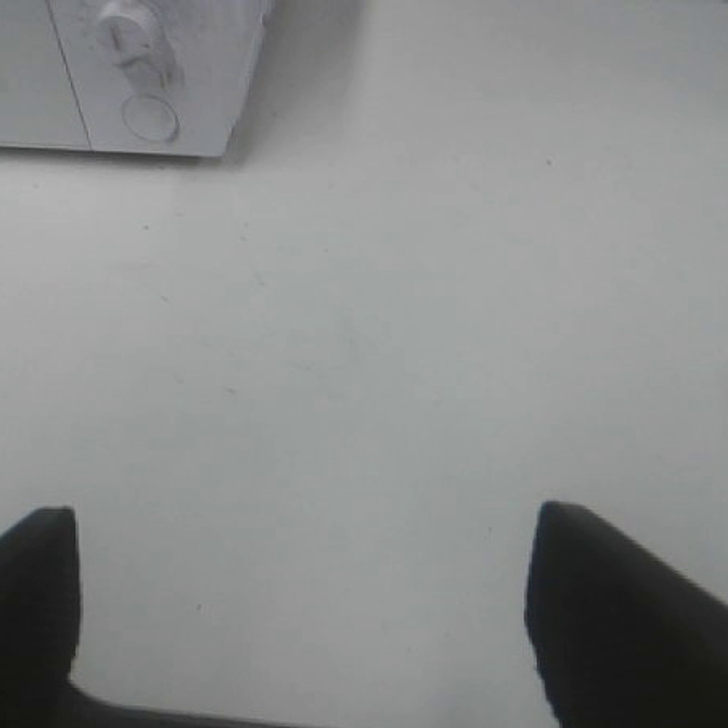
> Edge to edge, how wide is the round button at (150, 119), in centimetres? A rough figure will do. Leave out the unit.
4
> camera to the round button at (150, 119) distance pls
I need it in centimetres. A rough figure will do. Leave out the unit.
52
